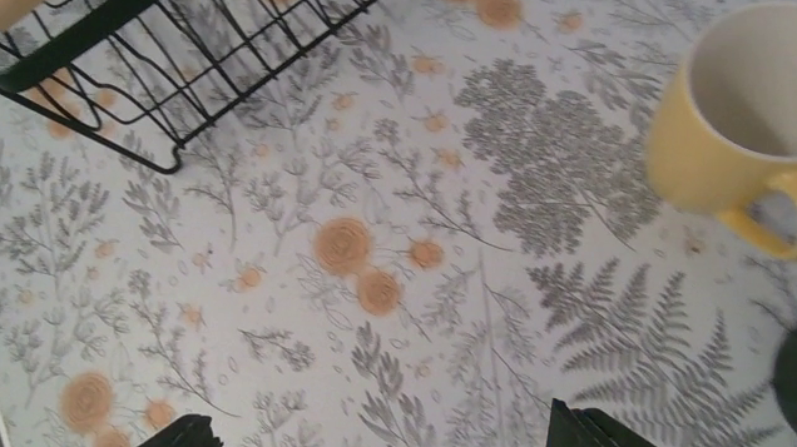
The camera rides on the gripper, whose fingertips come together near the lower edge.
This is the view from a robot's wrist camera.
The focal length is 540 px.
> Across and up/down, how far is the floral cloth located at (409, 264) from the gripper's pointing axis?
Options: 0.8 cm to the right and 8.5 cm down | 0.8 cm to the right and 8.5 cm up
0.8 cm to the right and 8.5 cm down
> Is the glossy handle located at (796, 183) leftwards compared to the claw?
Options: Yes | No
No
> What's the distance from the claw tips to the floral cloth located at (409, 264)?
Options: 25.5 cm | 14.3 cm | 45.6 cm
25.5 cm
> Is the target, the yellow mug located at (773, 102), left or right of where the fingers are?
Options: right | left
right
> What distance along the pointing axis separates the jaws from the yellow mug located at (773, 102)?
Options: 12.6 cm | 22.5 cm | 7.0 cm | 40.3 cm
22.5 cm
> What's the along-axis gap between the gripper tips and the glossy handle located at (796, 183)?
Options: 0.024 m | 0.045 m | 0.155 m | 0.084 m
0.155 m
